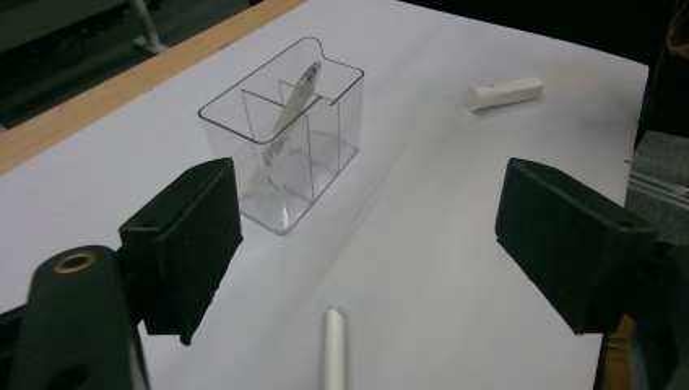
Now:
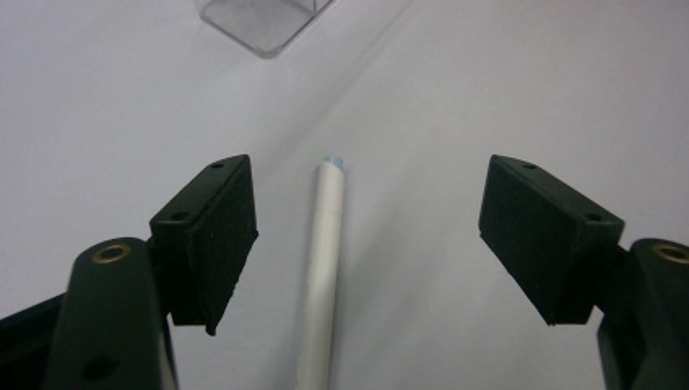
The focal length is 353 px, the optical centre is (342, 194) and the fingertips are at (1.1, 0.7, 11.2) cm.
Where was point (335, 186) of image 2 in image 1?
[338, 326]
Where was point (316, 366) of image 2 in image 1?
out of view
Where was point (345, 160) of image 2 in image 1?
[344, 307]
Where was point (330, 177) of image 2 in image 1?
[334, 321]
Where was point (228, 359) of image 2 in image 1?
out of view
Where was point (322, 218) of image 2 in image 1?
[330, 354]
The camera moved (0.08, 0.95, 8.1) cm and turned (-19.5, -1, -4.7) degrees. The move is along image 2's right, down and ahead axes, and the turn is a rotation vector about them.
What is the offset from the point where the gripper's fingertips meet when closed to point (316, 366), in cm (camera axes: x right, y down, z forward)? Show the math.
Match in image 1: out of view, so can't triangulate
Depth ≈ 14.0 cm
Right of the camera = (x - centre x) * depth / focal length = (316 - 342) * 14.0 / 353 = -1.0 cm
Down from the camera = (y - centre y) * depth / focal length = (366 - 194) * 14.0 / 353 = 6.8 cm
From the fingertips = (right, down, depth) - fingertips = (-1.0, 6.8, 14.0) - (1.1, 0.7, 11.2) = (-2.1, 6.1, 2.8) cm
Between the fingers? no
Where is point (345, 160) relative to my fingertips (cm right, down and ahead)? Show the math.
Match in image 1: (344, 307)
Lens distortion: small, but the point shifts too little to triangulate reliably
Depth ≈ 17.8 cm
Right of the camera = (x - centre x) * depth / focal length = (345 - 342) * 17.8 / 353 = 0.2 cm
Down from the camera = (y - centre y) * depth / focal length = (160 - 194) * 17.8 / 353 = -1.7 cm
From the fingertips = (right, down, depth) - fingertips = (0.2, -1.7, 17.8) - (1.1, 0.7, 11.2) = (-0.9, -2.4, 6.6) cm
Between the fingers? no
